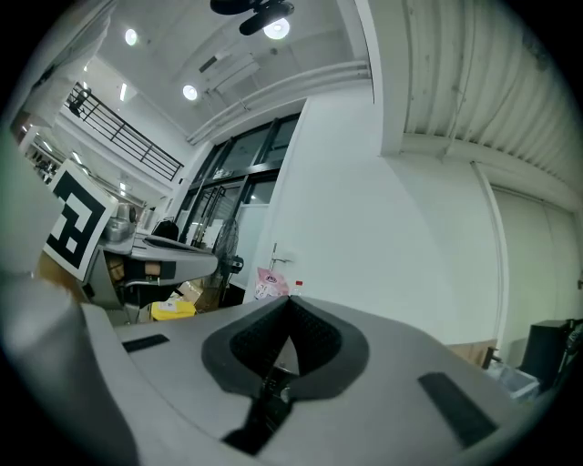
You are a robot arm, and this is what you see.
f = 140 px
1. Range to the point at <209, 182>?
A: 4.75 m
B: 1.10 m
C: 2.91 m
D: 1.79 m
C
2. How far does the point at <250, 150> lie from the point of view of this shot?
A: 2.13 m
B: 1.51 m
C: 2.99 m
C
3. Does the point at <279, 157> or the point at <331, 270> sit farther from the camera?
A: the point at <279, 157>
B: the point at <331, 270>
A
4. How far into the scene is the point at <246, 122>, counting from the camera?
A: 3.13 m
B: 11.21 m
C: 1.65 m
D: 5.92 m
A
5. What is the distance between the camera and the point at <297, 265>?
A: 2.18 m
B: 7.50 m
C: 4.05 m
D: 1.18 m
D
6. Estimate, in the real 3D scene, the distance from the point at <279, 157> to the point at <250, 150>.
A: 2.66 m
B: 1.66 m
C: 0.65 m
D: 1.04 m
D
